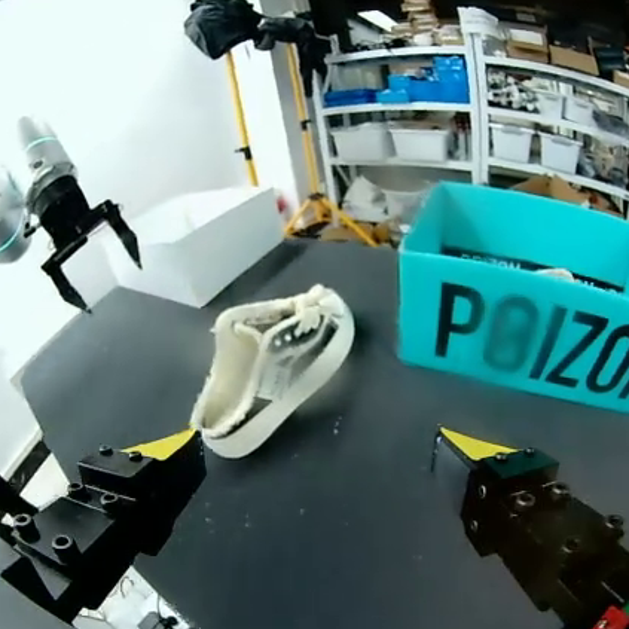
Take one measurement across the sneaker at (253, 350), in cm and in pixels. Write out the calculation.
Real size ≈ 14.1 cm
Edge pixels: (218, 314), (303, 402)
Size in the image = √((303 − 218)² + (402 − 314)²) = 122 px
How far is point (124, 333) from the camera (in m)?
0.551
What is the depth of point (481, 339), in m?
0.307
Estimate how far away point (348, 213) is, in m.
2.558
